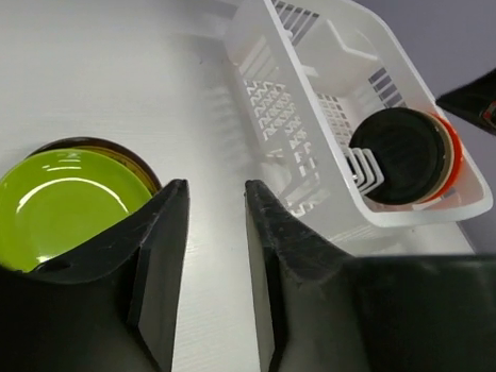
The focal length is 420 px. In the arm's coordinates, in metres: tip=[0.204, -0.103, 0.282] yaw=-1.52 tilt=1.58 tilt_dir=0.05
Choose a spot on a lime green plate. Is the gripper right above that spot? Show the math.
Lime green plate: at (63, 196)
Going straight down, the gripper lands at: (53, 350)
Gap right in the picture ≈ -0.028 m (measured in the arm's xy plane; from this camera angle, the point appears right of the landing spot)
Gap up in the picture ≈ 0.125 m
Picture right, in the arm's axes = (cos(yaw), sin(yaw)) = (cos(-1.52), sin(-1.52)) = (0.051, -0.999)
Picture up, in the arm's axes = (-sin(yaw), cos(yaw)) = (0.999, 0.051)
Move = gap right × picture right + gap up × picture up = -0.028 × (0.051, -0.999) + 0.125 × (0.999, 0.051) = (0.123, 0.034) m
Target = tip + move = (0.204, -0.103) + (0.123, 0.034) = (0.327, -0.069) m
Distance to move = √(0.123² + 0.034²) = 0.128 m
Lined up (within 0.02 m)? 0.128 ≥ 0.02, so no
